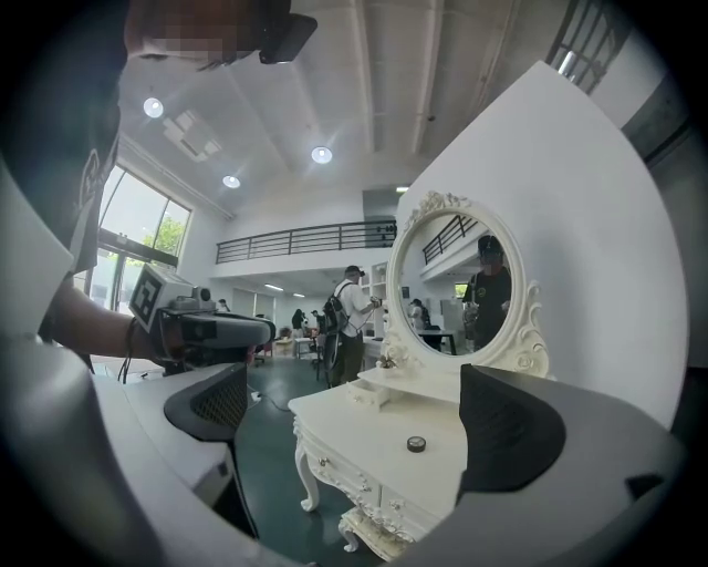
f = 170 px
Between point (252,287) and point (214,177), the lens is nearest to point (214,177).
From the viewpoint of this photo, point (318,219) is 437 cm away.
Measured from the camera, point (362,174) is 434 cm away.
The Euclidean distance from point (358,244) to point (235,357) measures 412 cm.
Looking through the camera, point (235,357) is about 17 cm away.
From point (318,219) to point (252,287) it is 316 cm.
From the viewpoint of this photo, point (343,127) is 313 cm away.
